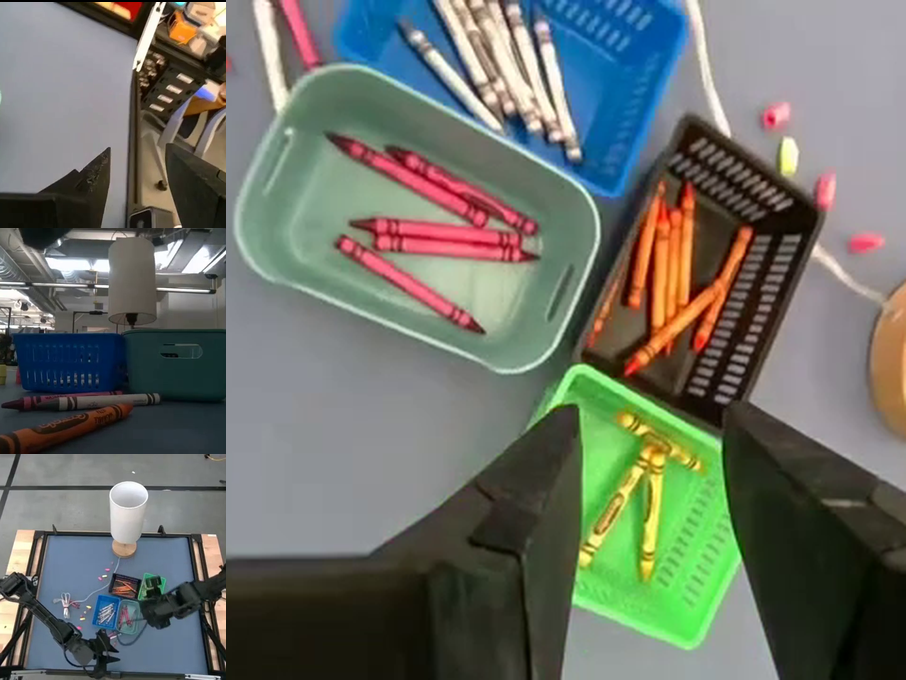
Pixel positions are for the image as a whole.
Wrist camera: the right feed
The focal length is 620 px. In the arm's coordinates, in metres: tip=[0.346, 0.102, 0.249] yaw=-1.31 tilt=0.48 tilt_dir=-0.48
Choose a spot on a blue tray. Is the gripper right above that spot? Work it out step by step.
Blue tray: pixel (563, 40)
Going straight down, the gripper lands at: (466, 366)
Offset right in the image ≈ 0.055 m
Offset up in the image ≈ 0.192 m
Image right, in the arm's axes = (cos(yaw), sin(yaw)) = (cos(-1.31), sin(-1.31)) = (0.258, -0.966)
Image up, in the arm's axes = (-sin(yaw), cos(yaw)) = (0.966, 0.258)
Move = offset right × image right + offset up × image up = 0.055 × (0.258, -0.966) + 0.192 × (0.966, 0.258) = (0.200, -0.004) m
Target = tip + move = (0.346, 0.102) + (0.200, -0.004) = (0.546, 0.098) m
Distance to move = √(0.200² + (-0.004)²) = 0.200 m
Lined up (within 0.02 m)? 0.200 ≥ 0.02, so no
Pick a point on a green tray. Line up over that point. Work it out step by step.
Green tray: pixel (633, 512)
Going straight down, the gripper lands at: (466, 366)
Offset right in the image ≈ 0.106 m
Offset up in the image ≈ -0.096 m
Image right, in the arm's axes = (cos(yaw), sin(yaw)) = (cos(-1.31), sin(-1.31)) = (0.258, -0.966)
Image up, in the arm's axes = (-sin(yaw), cos(yaw)) = (0.966, 0.258)
Move = offset right × image right + offset up × image up = 0.106 × (0.258, -0.966) + (-0.096) × (0.966, 0.258) = (-0.065, -0.127) m
Target = tip + move = (0.346, 0.102) + (-0.065, -0.127) = (0.281, -0.025) m
Distance to move = √((-0.065)² + (-0.127)²) = 0.143 m
Lined up already (within 0.02 m)? 0.143 ≥ 0.02, so no
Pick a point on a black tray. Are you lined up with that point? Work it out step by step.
Black tray: pixel (718, 265)
Going straight down, the gripper lands at: (466, 366)
Offset right in the image ≈ 0.166 m
Offset up in the image ≈ 0.064 m
Image right, in the arm's axes = (cos(yaw), sin(yaw)) = (cos(-1.31), sin(-1.31)) = (0.258, -0.966)
Image up, in the arm's axes = (-sin(yaw), cos(yaw)) = (0.966, 0.258)
Move = offset right × image right + offset up × image up = 0.166 × (0.258, -0.966) + 0.064 × (0.966, 0.258) = (0.105, -0.144) m
Target = tip + move = (0.346, 0.102) + (0.105, -0.144) = (0.451, -0.042) m
Distance to move = √(0.105² + (-0.144)²) = 0.178 m
Lined up (within 0.02 m)? 0.178 ≥ 0.02, so no
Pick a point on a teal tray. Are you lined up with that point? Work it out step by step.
Teal tray: pixel (302, 212)
Going straight down, the gripper lands at: (466, 366)
Offset right in the image ≈ -0.084 m
Offset up in the image ≈ 0.081 m
Image right, in the arm's axes = (cos(yaw), sin(yaw)) = (cos(-1.31), sin(-1.31)) = (0.258, -0.966)
Image up, in the arm's axes = (-sin(yaw), cos(yaw)) = (0.966, 0.258)
Move = offset right × image right + offset up × image up = -0.084 × (0.258, -0.966) + 0.081 × (0.966, 0.258) = (0.057, 0.102) m
Target = tip + move = (0.346, 0.102) + (0.057, 0.102) = (0.403, 0.204) m
Distance to move = √(0.057² + 0.102²) = 0.117 m
Lined up (within 0.02 m)? 0.117 ≥ 0.02, so no
